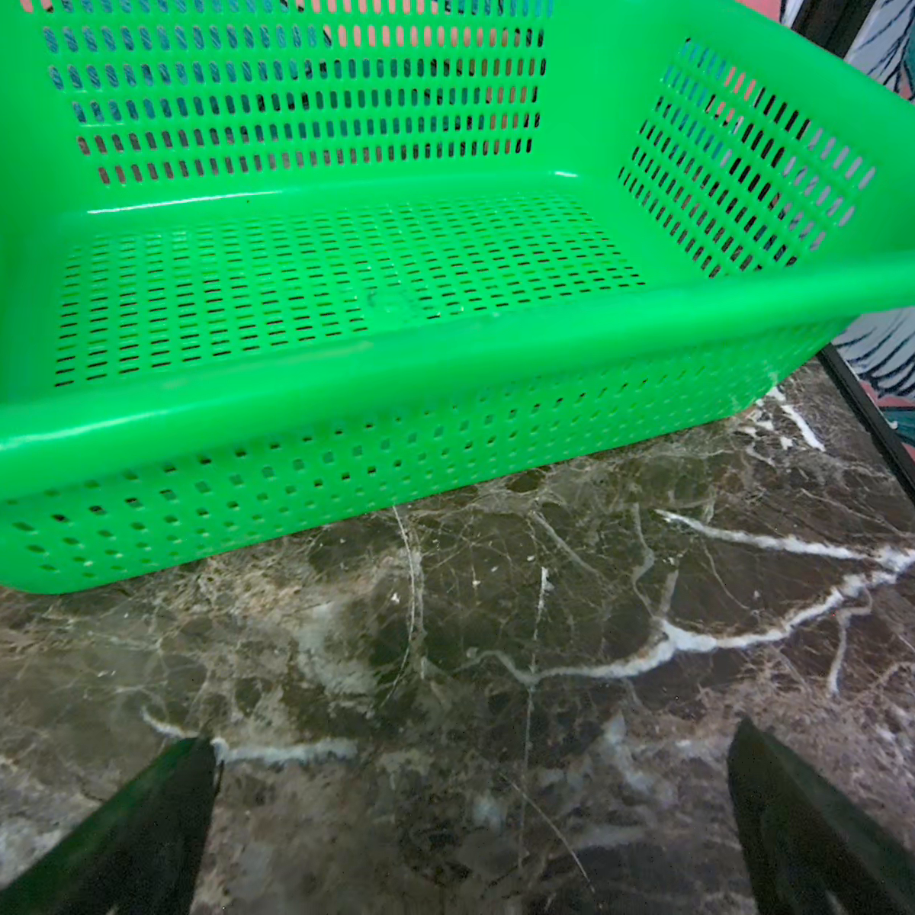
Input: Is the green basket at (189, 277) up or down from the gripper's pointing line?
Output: Up.
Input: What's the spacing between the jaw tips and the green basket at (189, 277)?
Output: Approximately 9.2 inches.
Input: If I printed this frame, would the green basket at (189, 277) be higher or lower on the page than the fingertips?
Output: Higher.
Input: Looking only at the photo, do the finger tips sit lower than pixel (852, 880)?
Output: No.
